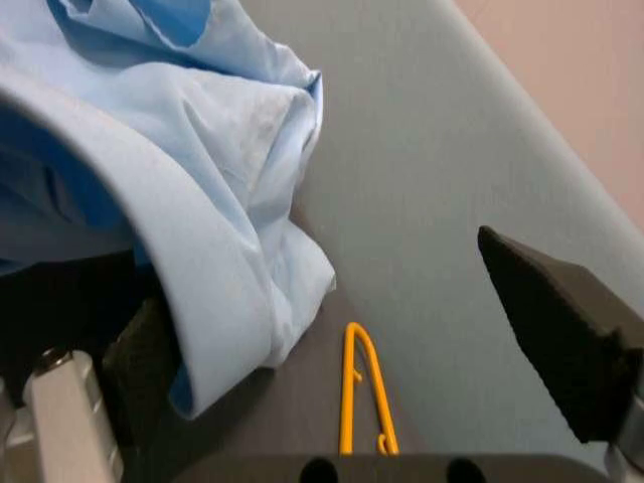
(1) What's the depth to pixel [500, 415]? Reply in plain English.
Solution: It's roughly 45.5 cm from the lens.
(2) how far away is pixel [612, 48] from the camera in this shot
Reply in plain English.
Solution: Close to 53.1 cm.
(3) Quick one: pixel [297, 436] or pixel [337, 60], which is farther out from the camera? Reply in plain English.
Solution: pixel [337, 60]
(4) Please report the distance between the lens and pixel [387, 319]. Reply in plain English.
Solution: About 52.2 cm.
(5) What's the as-the-crow-flies distance from pixel [387, 319] to pixel [456, 124]? Reply in plain English.
Solution: roughly 25.1 cm
